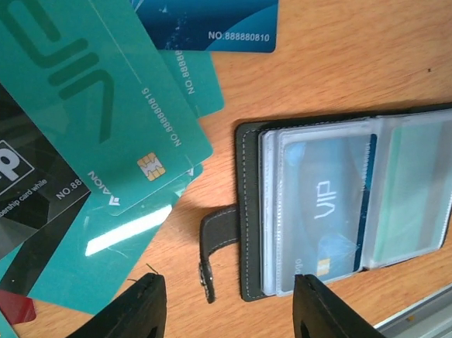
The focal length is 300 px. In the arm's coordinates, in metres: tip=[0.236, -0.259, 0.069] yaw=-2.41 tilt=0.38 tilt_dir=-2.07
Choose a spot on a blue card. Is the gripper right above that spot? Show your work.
Blue card: at (179, 25)
Going straight down, the gripper lands at: (187, 214)
Offset right in the picture ≈ -0.002 m
Offset up in the picture ≈ 0.083 m
Picture right, in the arm's axes = (cos(yaw), sin(yaw)) = (cos(-2.41), sin(-2.41)) = (-0.744, -0.668)
Picture up, in the arm's axes = (-sin(yaw), cos(yaw)) = (0.668, -0.744)
Move = offset right * picture right + offset up * picture up = -0.002 * (-0.744, -0.668) + 0.083 * (0.668, -0.744) = (0.057, -0.060) m
Target = tip + move = (0.236, -0.259) + (0.057, -0.060) = (0.293, -0.319) m
Distance to move = sqrt(0.057^2 + (-0.060)^2) = 0.083 m
Lined up (within 0.02 m)? 0.083 >= 0.02, so no
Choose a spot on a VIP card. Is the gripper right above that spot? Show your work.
VIP card: at (31, 186)
Going straight down, the gripper lands at: (187, 214)
Offset right in the picture ≈ -0.064 m
Offset up in the picture ≈ 0.023 m
Picture right, in the arm's axes = (cos(yaw), sin(yaw)) = (cos(-2.41), sin(-2.41)) = (-0.744, -0.668)
Picture up, in the arm's axes = (-sin(yaw), cos(yaw)) = (0.668, -0.744)
Move = offset right * picture right + offset up * picture up = -0.064 * (-0.744, -0.668) + 0.023 * (0.668, -0.744) = (0.063, 0.026) m
Target = tip + move = (0.236, -0.259) + (0.063, 0.026) = (0.299, -0.233) m
Distance to move = sqrt(0.063^2 + 0.026^2) = 0.068 m
Lined up (within 0.02 m)? 0.068 >= 0.02, so no
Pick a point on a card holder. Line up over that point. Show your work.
Card holder: at (393, 137)
Going straight down, the gripper lands at: (187, 214)
Offset right in the picture ≈ 0.108 m
Offset up in the picture ≈ 0.035 m
Picture right, in the arm's axes = (cos(yaw), sin(yaw)) = (cos(-2.41), sin(-2.41)) = (-0.744, -0.668)
Picture up, in the arm's axes = (-sin(yaw), cos(yaw)) = (0.668, -0.744)
Move = offset right * picture right + offset up * picture up = 0.108 * (-0.744, -0.668) + 0.035 * (0.668, -0.744) = (-0.057, -0.098) m
Target = tip + move = (0.236, -0.259) + (-0.057, -0.098) = (0.179, -0.357) m
Distance to move = sqrt((-0.057)^2 + (-0.098)^2) = 0.113 m
Lined up before moving (within 0.02 m)? 0.113 >= 0.02, so no
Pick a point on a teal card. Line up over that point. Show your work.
Teal card: at (87, 75)
Going straight down, the gripper lands at: (187, 214)
Offset right in the picture ≈ -0.037 m
Offset up in the picture ≈ 0.065 m
Picture right, in the arm's axes = (cos(yaw), sin(yaw)) = (cos(-2.41), sin(-2.41)) = (-0.744, -0.668)
Picture up, in the arm's axes = (-sin(yaw), cos(yaw)) = (0.668, -0.744)
Move = offset right * picture right + offset up * picture up = -0.037 * (-0.744, -0.668) + 0.065 * (0.668, -0.744) = (0.071, -0.024) m
Target = tip + move = (0.236, -0.259) + (0.071, -0.024) = (0.307, -0.283) m
Distance to move = sqrt(0.071^2 + (-0.024)^2) = 0.075 m
Lined up before moving (within 0.02 m)? 0.075 >= 0.02, so no
